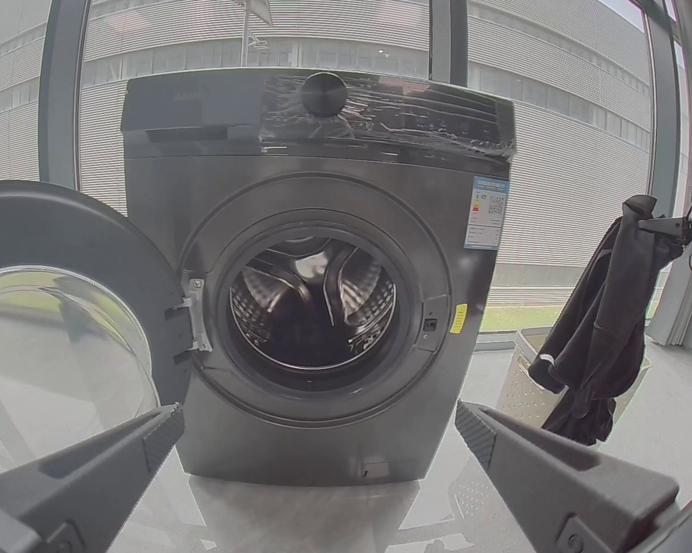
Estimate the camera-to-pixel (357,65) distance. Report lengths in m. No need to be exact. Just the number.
0.87

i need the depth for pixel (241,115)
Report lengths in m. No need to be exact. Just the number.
0.32

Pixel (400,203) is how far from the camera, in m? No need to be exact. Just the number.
0.40

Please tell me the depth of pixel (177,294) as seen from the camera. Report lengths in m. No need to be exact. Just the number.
0.36

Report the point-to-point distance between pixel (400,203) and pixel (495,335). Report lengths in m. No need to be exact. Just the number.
1.17

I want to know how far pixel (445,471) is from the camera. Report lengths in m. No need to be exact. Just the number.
0.68

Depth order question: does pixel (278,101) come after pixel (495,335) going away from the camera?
No

